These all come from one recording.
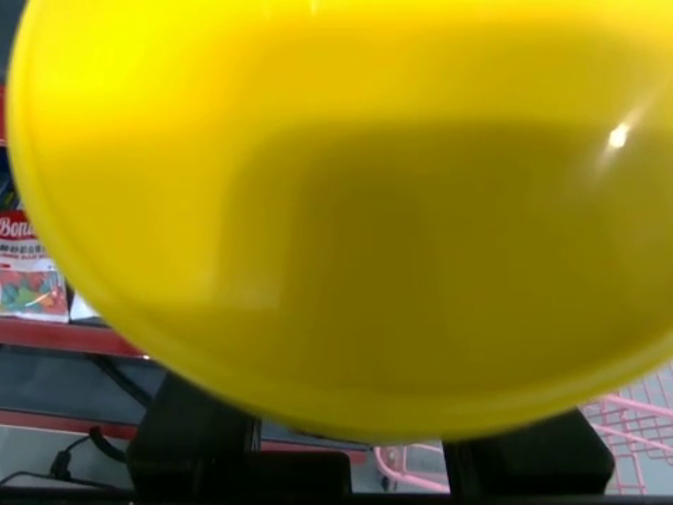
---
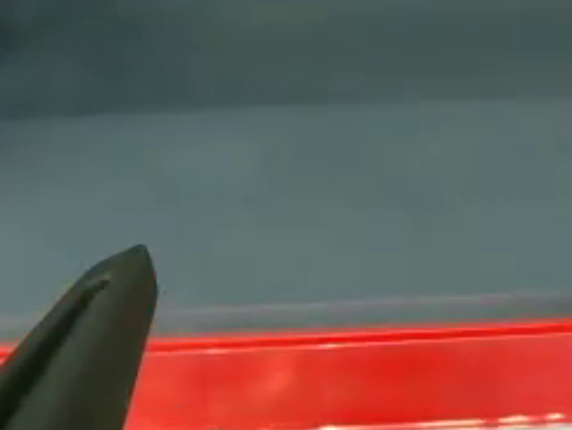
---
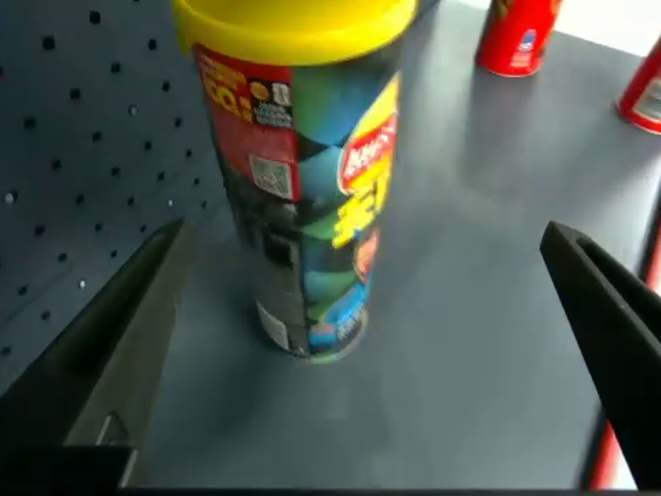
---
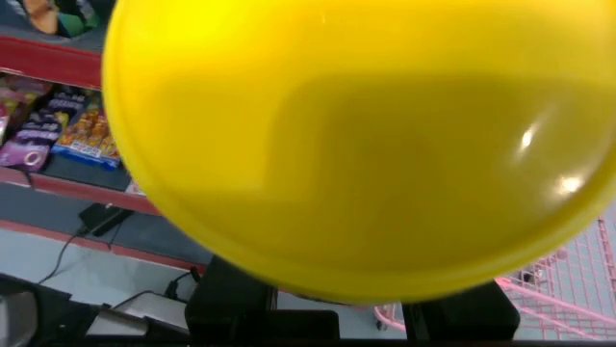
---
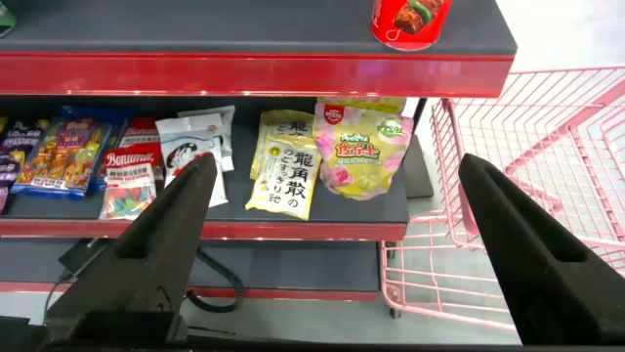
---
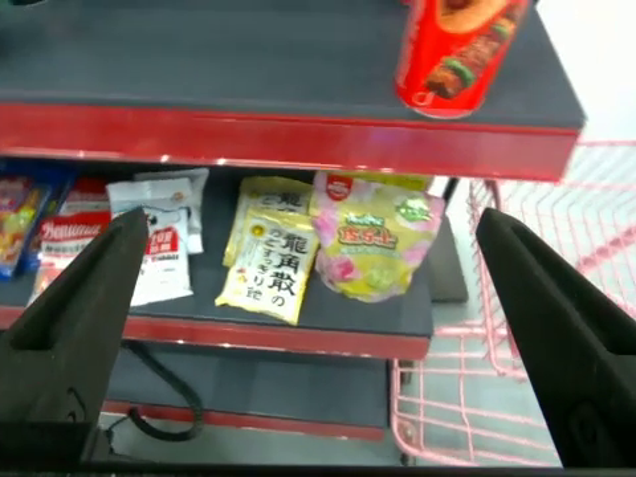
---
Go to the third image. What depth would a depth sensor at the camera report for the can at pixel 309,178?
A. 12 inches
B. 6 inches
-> B
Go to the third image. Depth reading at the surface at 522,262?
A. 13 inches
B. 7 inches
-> A
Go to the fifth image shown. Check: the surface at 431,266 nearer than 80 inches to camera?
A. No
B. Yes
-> B
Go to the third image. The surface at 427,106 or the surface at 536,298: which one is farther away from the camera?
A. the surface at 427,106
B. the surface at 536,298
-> A
